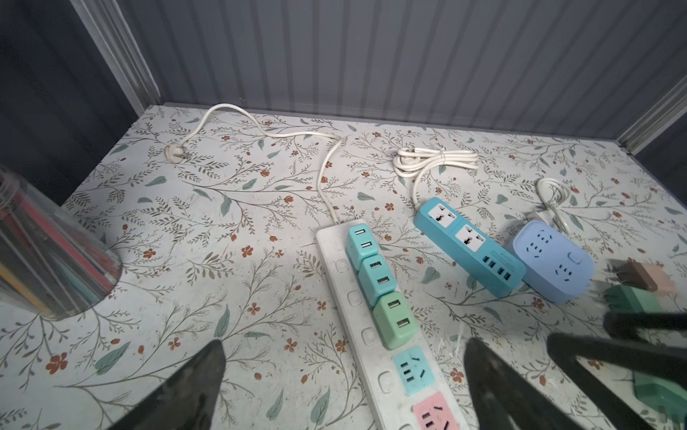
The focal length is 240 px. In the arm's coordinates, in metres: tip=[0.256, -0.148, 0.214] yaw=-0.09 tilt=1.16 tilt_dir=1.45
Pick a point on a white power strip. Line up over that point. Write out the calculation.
White power strip: pixel (392, 404)
Spot straight below the gripper: (325, 402)
Error right in the image ≈ 0.064 m
Error up in the image ≈ -0.003 m
Image right, in the arm's axes = (cos(yaw), sin(yaw)) = (cos(-0.09), sin(-0.09)) = (0.996, -0.090)
Image up, in the arm's axes = (-sin(yaw), cos(yaw)) = (0.090, 0.996)
Move = error right × image right + error up × image up = 0.064 × (0.996, -0.090) + (-0.003) × (0.090, 0.996) = (0.063, -0.009) m
Target = tip + move = (0.256, -0.148) + (0.063, -0.009) = (0.319, -0.157) m
Distance to move = √(0.063² + (-0.009)²) = 0.064 m
Lined up to begin with (within 0.02 m)? 0.064 ≥ 0.02, so no
